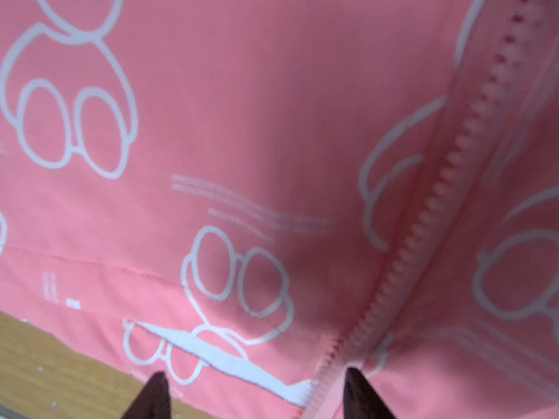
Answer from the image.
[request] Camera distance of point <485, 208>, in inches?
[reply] 3.5 inches
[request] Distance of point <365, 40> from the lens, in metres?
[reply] 0.079 metres
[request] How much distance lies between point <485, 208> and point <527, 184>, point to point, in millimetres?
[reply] 10 millimetres
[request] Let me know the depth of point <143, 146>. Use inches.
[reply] 3.6 inches
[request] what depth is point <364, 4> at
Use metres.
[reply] 0.077 metres
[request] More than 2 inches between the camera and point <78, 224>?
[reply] Yep
